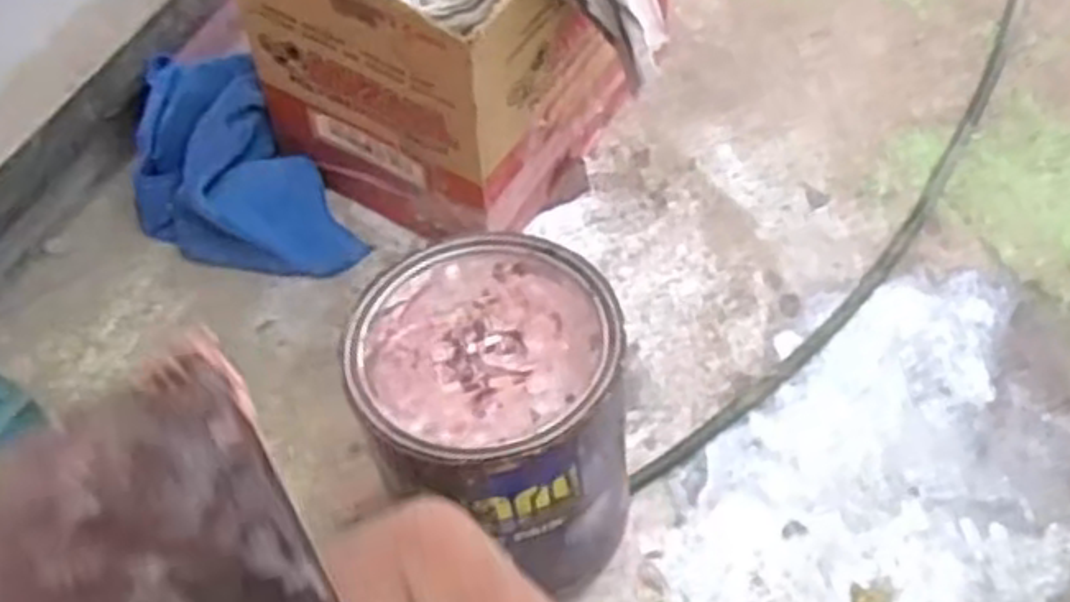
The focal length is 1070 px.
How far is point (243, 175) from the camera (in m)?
0.82
